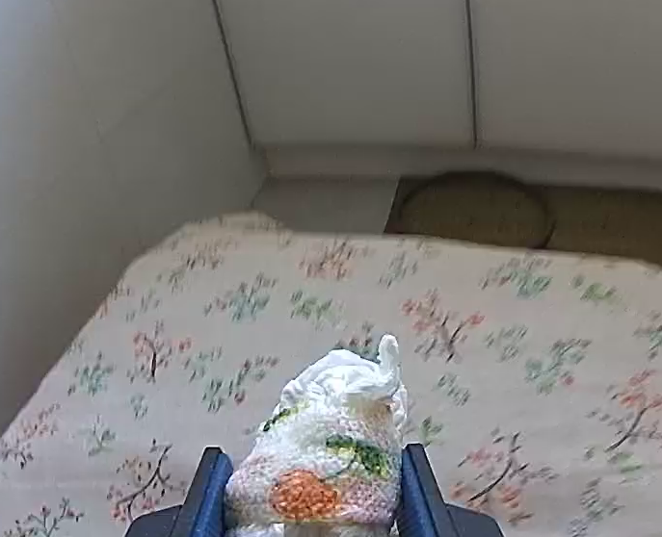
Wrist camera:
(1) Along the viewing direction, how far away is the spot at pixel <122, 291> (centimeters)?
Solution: It's about 48.5 cm away.
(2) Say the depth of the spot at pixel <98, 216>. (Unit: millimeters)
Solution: Roughly 677 mm.
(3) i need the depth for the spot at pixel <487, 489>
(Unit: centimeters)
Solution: Maybe 28.8 cm.
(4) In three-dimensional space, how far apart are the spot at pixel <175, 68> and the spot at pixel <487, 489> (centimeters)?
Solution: Around 73.0 cm.
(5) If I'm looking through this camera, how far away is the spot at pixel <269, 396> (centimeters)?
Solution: I'd say 35.5 cm.
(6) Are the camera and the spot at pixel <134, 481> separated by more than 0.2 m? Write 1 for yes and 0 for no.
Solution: 1
